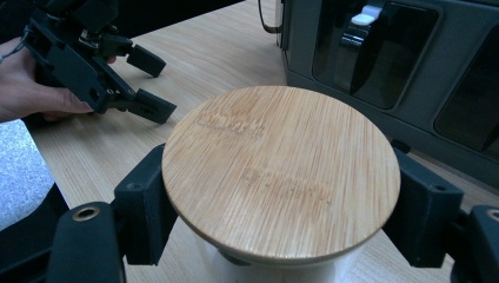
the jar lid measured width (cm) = 6.4
